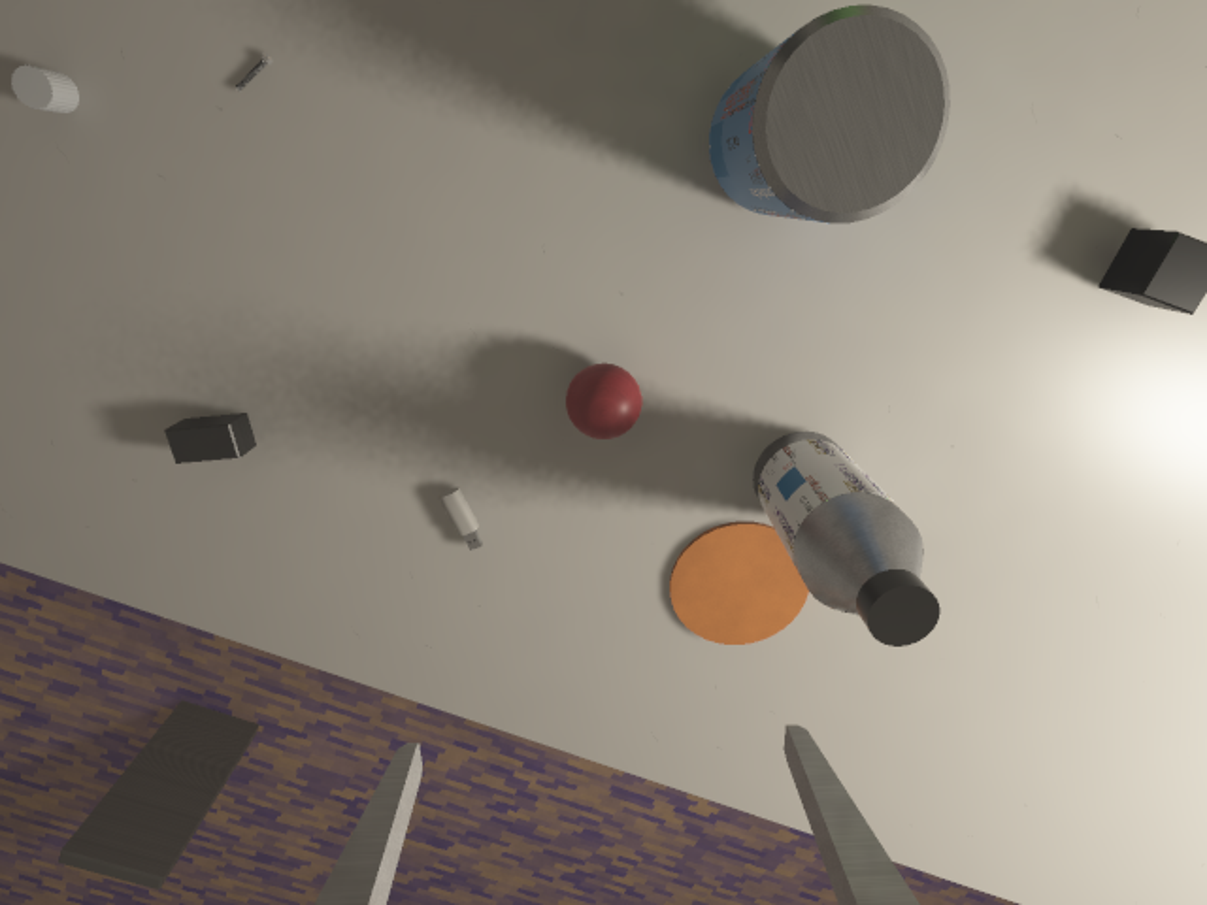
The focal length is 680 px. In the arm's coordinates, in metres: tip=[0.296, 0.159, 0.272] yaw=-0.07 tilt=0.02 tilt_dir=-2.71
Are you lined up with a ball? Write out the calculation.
Ball: pixel (604, 400)
Where the gripper would land: (594, 353)
Gap right in the picture: about 0.004 m
Gap up in the picture: about -0.016 m
Picture right, in the arm's axes = (cos(yaw), sin(yaw)) = (cos(-0.07), sin(-0.07)) = (0.998, -0.070)
Picture up, in the arm's axes = (-sin(yaw), cos(yaw)) = (0.070, 0.998)
Move = gap right * picture right + gap up * picture up = 0.004 * (0.998, -0.070) + (-0.016) * (0.070, 0.998) = (0.003, -0.016) m
New position = tip + move = (0.296, 0.159) + (0.003, -0.016) = (0.299, 0.143) m
Length of the move = sqrt(0.003^2 + (-0.016)^2) = 0.016 m
Lined up (within 0.02 m)? 0.016 < 0.02, so yes
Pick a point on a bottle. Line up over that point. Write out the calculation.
Bottle: pixel (845, 536)
Where the gripper would land: (594, 353)
Gap right in the picture: about 0.111 m
Gap up in the picture: about -0.062 m
Picture right, in the arm's axes = (cos(yaw), sin(yaw)) = (cos(-0.07), sin(-0.07)) = (0.998, -0.070)
Picture up, in the arm's axes = (-sin(yaw), cos(yaw)) = (0.070, 0.998)
Move = gap right * picture right + gap up * picture up = 0.111 * (0.998, -0.070) + (-0.062) * (0.070, 0.998) = (0.106, -0.070) m
New position = tip + move = (0.296, 0.159) + (0.106, -0.070) = (0.402, 0.089) m
Length of the move = sqrt(0.106^2 + (-0.070)^2) = 0.127 m
Lined up to begin with (within 0.02 m)? 0.127 >= 0.02, so no
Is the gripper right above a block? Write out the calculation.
Block: pixel (210, 438)
Where the gripper would land: (594, 353)
Gap right in the picture: about -0.220 m
Gap up in the picture: about -0.035 m
Picture right, in the arm's axes = (cos(yaw), sin(yaw)) = (cos(-0.07), sin(-0.07)) = (0.998, -0.070)
Picture up, in the arm's axes = (-sin(yaw), cos(yaw)) = (0.070, 0.998)
Move = gap right * picture right + gap up * picture up = -0.220 * (0.998, -0.070) + (-0.035) * (0.070, 0.998) = (-0.222, -0.020) m
New position = tip + move = (0.296, 0.159) + (-0.222, -0.020) = (0.074, 0.139) m
Length of the move = sqrt((-0.222)^2 + (-0.020)^2) = 0.223 m
Lined up (within 0.02 m)? 0.223 >= 0.02, so no
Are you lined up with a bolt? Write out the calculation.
Bolt: pixel (255, 70)
Where the gripper would land: (594, 353)
Gap right in the picture: about -0.163 m
Gap up in the picture: about 0.149 m
Picture right, in the arm's axes = (cos(yaw), sin(yaw)) = (cos(-0.07), sin(-0.07)) = (0.998, -0.070)
Picture up, in the arm's axes = (-sin(yaw), cos(yaw)) = (0.070, 0.998)
Move = gap right * picture right + gap up * picture up = -0.163 * (0.998, -0.070) + 0.149 * (0.070, 0.998) = (-0.152, 0.160) m
New position = tip + move = (0.296, 0.159) + (-0.152, 0.160) = (0.144, 0.319) m
Length of the move = sqrt((-0.152)^2 + 0.160^2) = 0.221 m
Lined up (within 0.02 m)? 0.221 >= 0.02, so no
